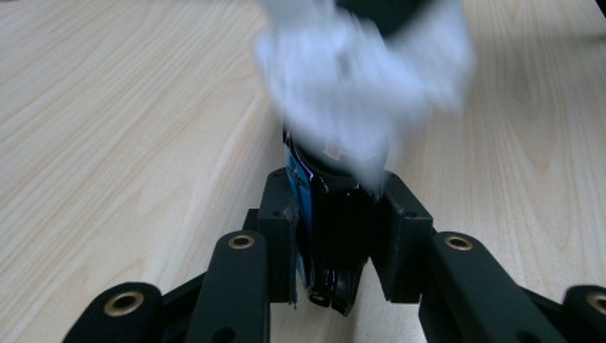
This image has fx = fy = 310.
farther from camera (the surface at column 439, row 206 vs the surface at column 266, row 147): the surface at column 266, row 147
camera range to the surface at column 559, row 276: 0.121 m
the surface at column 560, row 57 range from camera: 0.207 m
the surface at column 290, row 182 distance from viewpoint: 0.087 m
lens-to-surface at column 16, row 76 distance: 0.216 m
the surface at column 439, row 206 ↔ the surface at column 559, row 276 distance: 0.050 m
